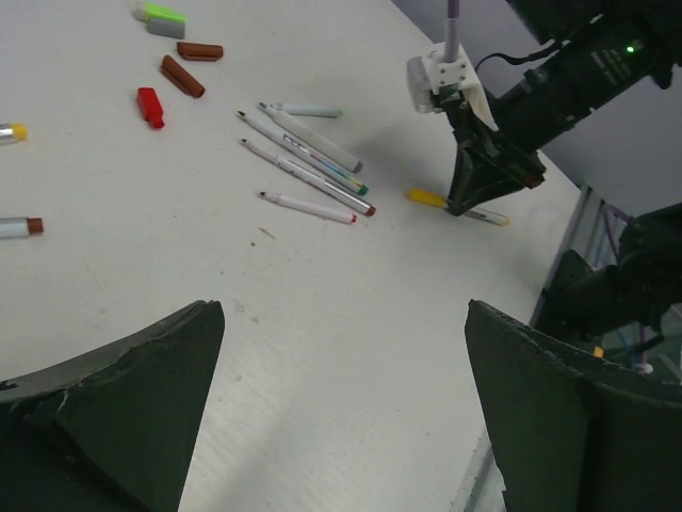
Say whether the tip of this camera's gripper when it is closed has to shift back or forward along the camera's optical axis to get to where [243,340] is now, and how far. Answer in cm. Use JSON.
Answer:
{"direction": "forward", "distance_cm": 12.5}

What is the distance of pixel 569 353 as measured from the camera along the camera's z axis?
94 millimetres

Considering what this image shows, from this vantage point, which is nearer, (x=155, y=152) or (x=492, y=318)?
(x=492, y=318)

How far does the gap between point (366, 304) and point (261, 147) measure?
160mm

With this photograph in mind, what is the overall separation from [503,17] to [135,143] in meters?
0.56

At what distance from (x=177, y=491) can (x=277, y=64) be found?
416 mm

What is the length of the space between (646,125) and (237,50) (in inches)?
22.30

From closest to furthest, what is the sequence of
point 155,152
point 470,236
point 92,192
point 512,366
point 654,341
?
point 512,366 → point 92,192 → point 155,152 → point 470,236 → point 654,341

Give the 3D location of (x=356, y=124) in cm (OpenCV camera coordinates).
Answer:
(1.6, -14.6, 44.7)

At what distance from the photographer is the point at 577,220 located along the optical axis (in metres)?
0.58

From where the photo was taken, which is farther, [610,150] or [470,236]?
[610,150]

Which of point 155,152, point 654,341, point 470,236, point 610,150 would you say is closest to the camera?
point 155,152

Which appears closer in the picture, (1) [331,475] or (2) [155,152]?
(1) [331,475]

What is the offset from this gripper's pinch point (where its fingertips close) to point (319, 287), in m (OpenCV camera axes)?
(-0.017, 0.003, 0.173)

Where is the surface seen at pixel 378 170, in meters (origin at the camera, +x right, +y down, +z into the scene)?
(0.038, -0.092, 0.428)

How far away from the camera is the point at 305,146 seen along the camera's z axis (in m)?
0.39

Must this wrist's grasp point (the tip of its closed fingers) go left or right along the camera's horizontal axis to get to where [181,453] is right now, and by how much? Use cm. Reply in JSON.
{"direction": "left", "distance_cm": 4.5}

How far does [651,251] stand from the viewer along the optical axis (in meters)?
0.36

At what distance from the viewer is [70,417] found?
0.07 m

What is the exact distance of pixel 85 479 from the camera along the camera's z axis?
0.242 ft

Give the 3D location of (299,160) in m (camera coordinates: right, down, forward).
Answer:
(-0.038, -0.090, 0.380)

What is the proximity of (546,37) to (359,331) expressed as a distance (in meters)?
0.26

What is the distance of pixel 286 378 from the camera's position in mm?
275

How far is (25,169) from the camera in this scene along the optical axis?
0.26 meters

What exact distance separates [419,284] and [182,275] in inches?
7.93

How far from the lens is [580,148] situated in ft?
2.12

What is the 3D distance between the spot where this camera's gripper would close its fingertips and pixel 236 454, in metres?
0.14
